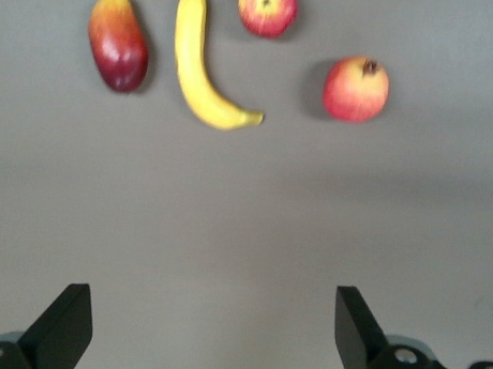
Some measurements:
### If the image is split into two equal columns numbered 0 and 1 from the right, which holds the apple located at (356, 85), column 0 or column 1?
column 0

### To avoid crossing, the arm entering from the image's left edge should take which object, the apple or the banana?
the banana

